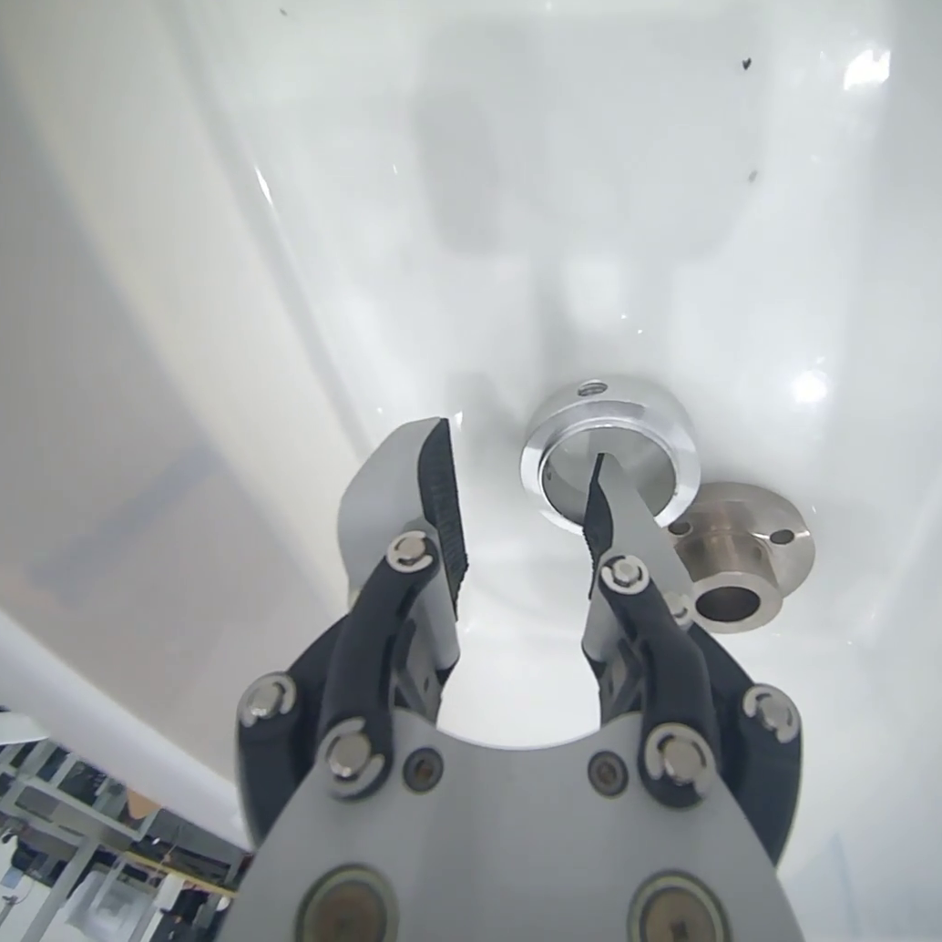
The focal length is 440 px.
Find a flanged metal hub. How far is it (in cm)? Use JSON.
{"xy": [743, 564], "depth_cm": 12.0}
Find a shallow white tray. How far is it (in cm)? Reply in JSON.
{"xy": [310, 208], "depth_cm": 10.4}
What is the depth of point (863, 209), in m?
0.085
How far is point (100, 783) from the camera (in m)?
2.887
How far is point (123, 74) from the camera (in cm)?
9.1
